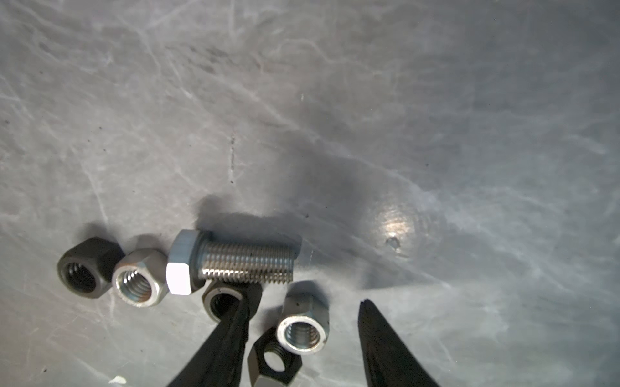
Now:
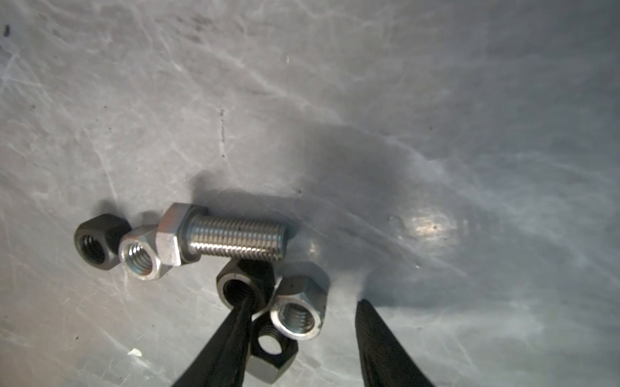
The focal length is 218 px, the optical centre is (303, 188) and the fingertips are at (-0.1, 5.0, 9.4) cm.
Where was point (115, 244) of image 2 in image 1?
[108, 272]
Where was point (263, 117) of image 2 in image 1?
[275, 147]
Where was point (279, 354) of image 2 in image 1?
[284, 371]
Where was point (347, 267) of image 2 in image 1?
[348, 284]
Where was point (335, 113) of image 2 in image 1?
[344, 147]
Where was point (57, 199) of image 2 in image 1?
[31, 222]
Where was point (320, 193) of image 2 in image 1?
[326, 218]
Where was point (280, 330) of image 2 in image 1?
[285, 347]
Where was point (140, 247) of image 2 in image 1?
[134, 272]
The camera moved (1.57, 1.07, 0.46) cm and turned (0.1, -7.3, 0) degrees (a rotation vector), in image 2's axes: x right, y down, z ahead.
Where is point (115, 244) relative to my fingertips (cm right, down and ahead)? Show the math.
Same point in image 1: (108, 272)
Lens distortion: small
Without the rotation = (108, 272) rotated by (-0.1, 7.3, 0) degrees = (153, 264)
Parallax in x = 153 - 115 = 38 px
Pixels from centre = 153 - 303 = -150 px
Depth = (focal length * move right - pixels from centre * move ahead) / parallax = (218 * 1.57 - (-150) * 0.46) / 38 = (342.26 - (-69)) / 38 = 411.26 / 38 = 10.8 cm
Right of the camera ≈ -9.4 cm
Down from the camera ≈ 2.6 cm
Offset = (right, down, depth) - fingertips = (-9.4, 2.6, 10.8) - (-0.1, 5.0, 9.4) = (-9.3, -2.4, 1.4) cm
Would the fingertips close on that exact spot? no
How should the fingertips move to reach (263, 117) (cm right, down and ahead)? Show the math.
Same point in image 1: (275, 147)
Lens distortion: small
Without the rotation = (275, 147) rotated by (-0.1, 7.3, 0) degrees = (303, 148)
Parallax in x = 303 - 263 = 40 px
Pixels from centre = 303 - 303 = 0 px
Depth = (focal length * move right - pixels from centre * move ahead) / parallax = (218 * 1.57 - 0 * 0.46) / 40 = (342.26 - 0) / 40 = 342.26 / 40 = 8.6 cm
Right of the camera ≈ -1.5 cm
Down from the camera ≈ -2.6 cm
Offset = (right, down, depth) - fingertips = (-1.5, -2.6, 8.6) - (-0.1, 5.0, 9.4) = (-1.4, -7.6, -0.8) cm
Would the fingertips close on that exact spot? no
